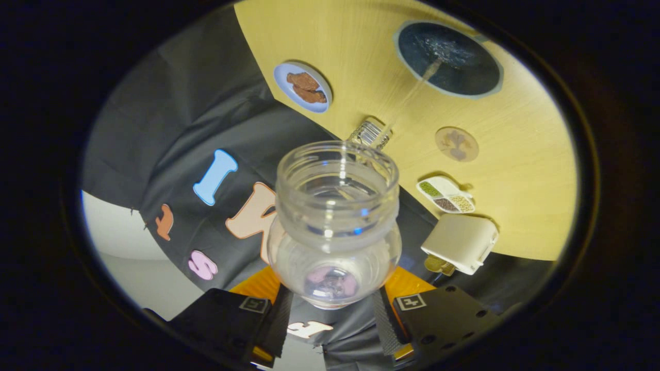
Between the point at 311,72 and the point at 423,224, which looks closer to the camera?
the point at 311,72

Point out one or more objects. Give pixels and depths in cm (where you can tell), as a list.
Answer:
- bottle (337,221)
- white box (460,242): 32.0 cm
- table (515,170)
- coaster (457,144): 23.1 cm
- blue plate (281,77): 32.1 cm

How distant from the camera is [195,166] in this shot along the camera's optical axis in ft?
2.18

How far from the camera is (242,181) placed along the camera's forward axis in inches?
26.16

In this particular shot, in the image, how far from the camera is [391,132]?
341 mm

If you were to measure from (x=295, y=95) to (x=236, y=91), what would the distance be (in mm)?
535

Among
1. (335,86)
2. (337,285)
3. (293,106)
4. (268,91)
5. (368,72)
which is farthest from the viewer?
(268,91)

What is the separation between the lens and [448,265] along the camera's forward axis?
35.1cm

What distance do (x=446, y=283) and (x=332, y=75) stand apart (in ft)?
3.32

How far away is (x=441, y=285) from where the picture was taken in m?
0.59

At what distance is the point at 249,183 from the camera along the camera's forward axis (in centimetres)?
66.4

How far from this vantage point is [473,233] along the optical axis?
0.30 m

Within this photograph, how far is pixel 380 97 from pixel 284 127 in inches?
20.49

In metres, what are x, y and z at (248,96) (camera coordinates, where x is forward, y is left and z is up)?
(0.630, 0.428, 0.548)

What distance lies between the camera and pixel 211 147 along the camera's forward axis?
65.9 centimetres

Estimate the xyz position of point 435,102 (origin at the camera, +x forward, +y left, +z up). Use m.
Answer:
(0.186, -0.153, 0.154)

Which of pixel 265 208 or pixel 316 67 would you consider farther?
pixel 265 208

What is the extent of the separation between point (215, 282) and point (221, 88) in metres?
1.21
